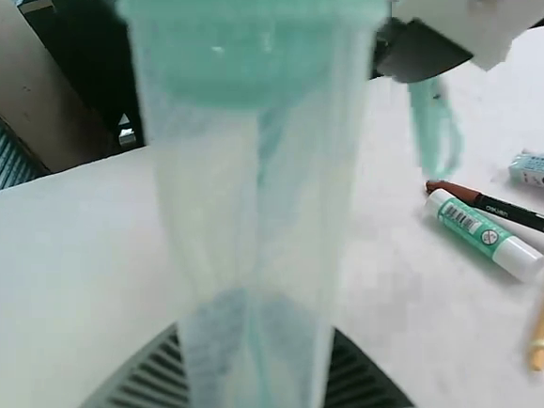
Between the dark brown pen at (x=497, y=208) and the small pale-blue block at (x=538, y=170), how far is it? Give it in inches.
about 1.7in
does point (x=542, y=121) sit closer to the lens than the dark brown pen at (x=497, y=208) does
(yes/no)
no
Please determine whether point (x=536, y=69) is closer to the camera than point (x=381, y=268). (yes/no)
no
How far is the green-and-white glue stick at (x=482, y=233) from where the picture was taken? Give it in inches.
about 10.0in
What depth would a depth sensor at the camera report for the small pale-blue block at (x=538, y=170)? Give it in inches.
about 11.2in
